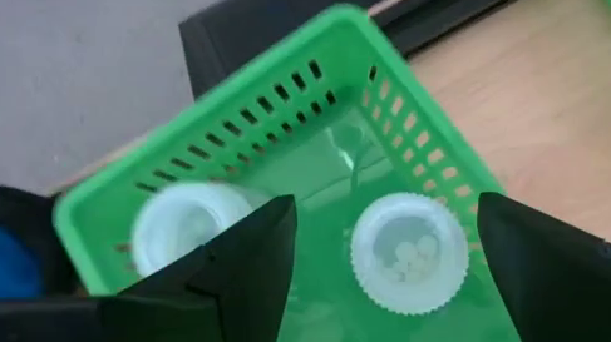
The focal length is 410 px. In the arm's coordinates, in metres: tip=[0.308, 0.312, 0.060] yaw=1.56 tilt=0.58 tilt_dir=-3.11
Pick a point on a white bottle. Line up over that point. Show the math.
White bottle: at (409, 253)
Spot straight below the gripper: (388, 206)
Error right in the picture ≈ 0.005 m
Error up in the picture ≈ -0.012 m
Picture right, in the arm's axes = (cos(yaw), sin(yaw)) = (cos(1.56), sin(1.56)) = (0.011, 1.000)
Picture up, in the arm's axes = (-sin(yaw), cos(yaw)) = (-1.000, 0.011)
Move = error right × picture right + error up × picture up = 0.005 × (0.011, 1.000) + (-0.012) × (-1.000, 0.011) = (0.012, 0.005) m
Goal = tip + move = (0.308, 0.312) + (0.012, 0.005) = (0.320, 0.317) m
Length of the move = √(0.012² + 0.005²) = 0.013 m
Lined up already (within 0.02 m)? 0.013 < 0.02, so yes
